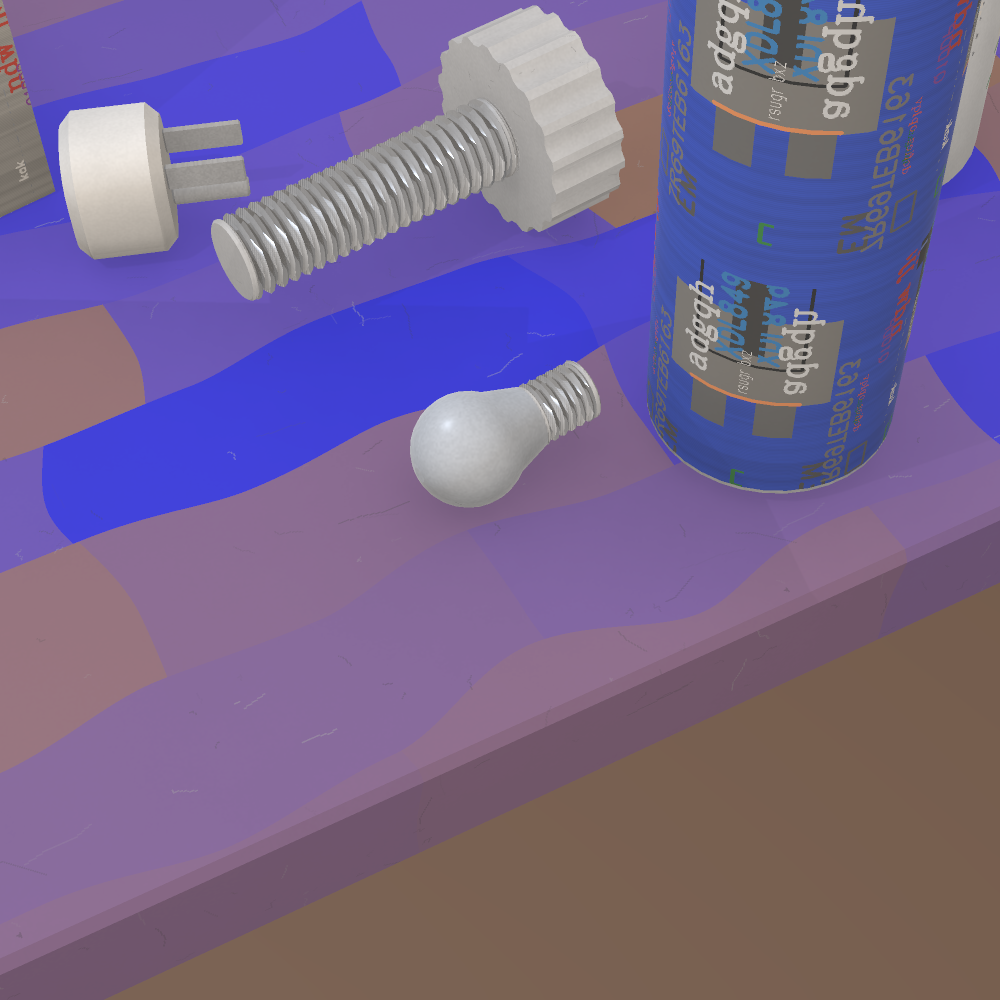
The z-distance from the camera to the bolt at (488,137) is 43 centimetres.
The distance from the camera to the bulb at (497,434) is 38 centimetres.
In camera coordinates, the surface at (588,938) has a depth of 101 centimetres.
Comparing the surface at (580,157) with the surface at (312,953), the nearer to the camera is the surface at (580,157).
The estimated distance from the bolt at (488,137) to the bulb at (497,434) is 8 centimetres.
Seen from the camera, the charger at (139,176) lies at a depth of 42 centimetres.
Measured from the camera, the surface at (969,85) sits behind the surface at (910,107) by 11 centimetres.
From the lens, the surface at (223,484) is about 40 centimetres away.
